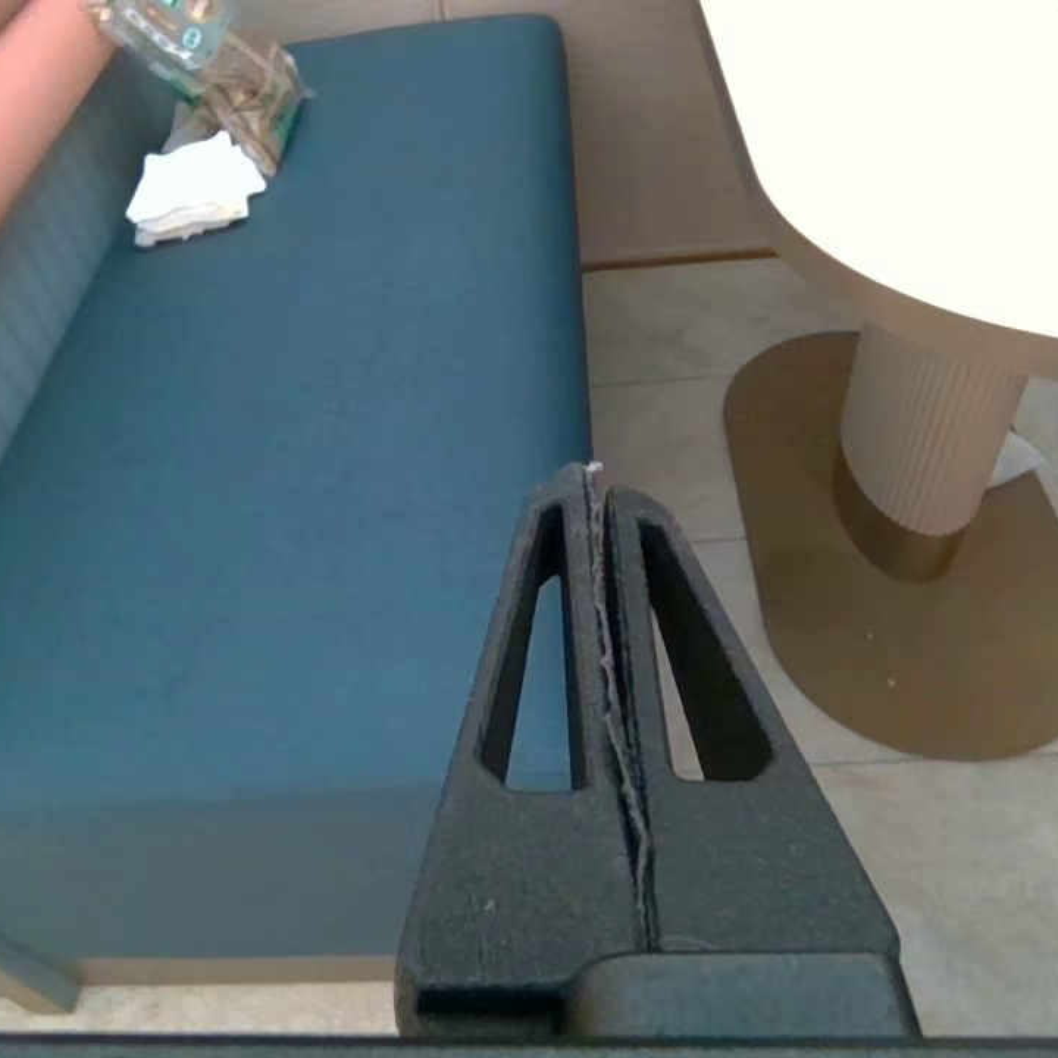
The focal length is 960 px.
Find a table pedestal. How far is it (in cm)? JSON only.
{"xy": [933, 614], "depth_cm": 113.3}
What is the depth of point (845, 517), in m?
1.222
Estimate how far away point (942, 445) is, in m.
1.020
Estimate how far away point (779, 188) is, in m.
0.430
